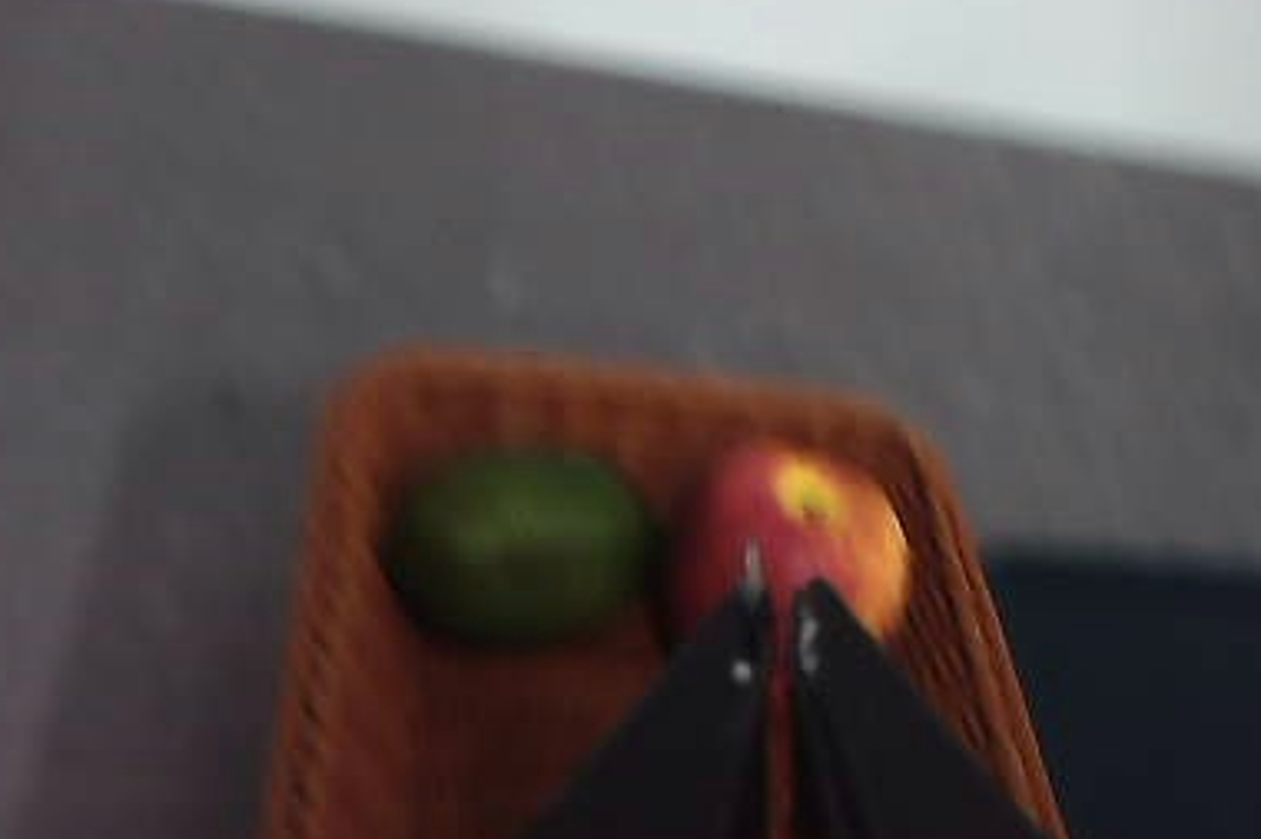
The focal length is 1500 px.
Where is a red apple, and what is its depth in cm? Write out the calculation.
Position in the image: (784, 502)
Opposite edges: (683, 534), (908, 556)
Span in the image = sqrt((908 - 683)^2 + (556 - 534)^2) = 226 px
Actual span ≈ 6.6 cm
Depth = focal length * actual span / span in the image = 1500 * 6.6 / 226 = 43.8 cm
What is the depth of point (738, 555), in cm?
42.3
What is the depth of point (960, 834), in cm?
8.6
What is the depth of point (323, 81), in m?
0.692
